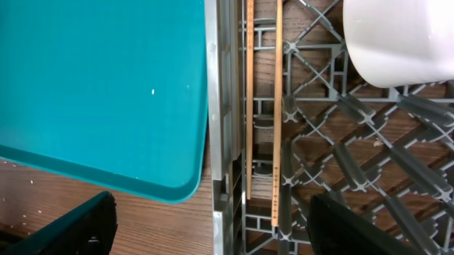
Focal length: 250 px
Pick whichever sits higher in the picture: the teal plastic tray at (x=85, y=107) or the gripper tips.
the teal plastic tray at (x=85, y=107)

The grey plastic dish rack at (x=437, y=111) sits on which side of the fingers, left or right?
right

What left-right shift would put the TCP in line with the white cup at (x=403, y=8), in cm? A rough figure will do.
right by 11 centimetres

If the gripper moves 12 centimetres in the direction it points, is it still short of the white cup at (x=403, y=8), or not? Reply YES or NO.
NO

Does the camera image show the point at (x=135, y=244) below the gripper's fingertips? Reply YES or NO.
YES

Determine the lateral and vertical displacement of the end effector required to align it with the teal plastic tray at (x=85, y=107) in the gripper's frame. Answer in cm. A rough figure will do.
left by 18 centimetres, down by 7 centimetres

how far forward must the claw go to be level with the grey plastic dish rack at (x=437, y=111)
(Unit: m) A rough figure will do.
roughly 0.11 metres

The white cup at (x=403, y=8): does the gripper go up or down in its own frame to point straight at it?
up

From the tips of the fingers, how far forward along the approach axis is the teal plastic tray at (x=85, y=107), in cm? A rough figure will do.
roughly 25 centimetres

